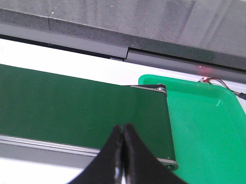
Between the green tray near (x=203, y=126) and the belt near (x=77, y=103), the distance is 29.3 centimeters.
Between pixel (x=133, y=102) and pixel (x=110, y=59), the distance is 23.7 centimeters.
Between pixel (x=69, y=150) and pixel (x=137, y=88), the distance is 18.1 centimeters.
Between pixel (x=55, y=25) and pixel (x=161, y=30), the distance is 29.2 centimeters.
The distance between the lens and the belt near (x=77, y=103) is 33.7 centimeters.
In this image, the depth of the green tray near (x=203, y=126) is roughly 43.9 centimeters.
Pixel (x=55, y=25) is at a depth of 49.9 centimeters.
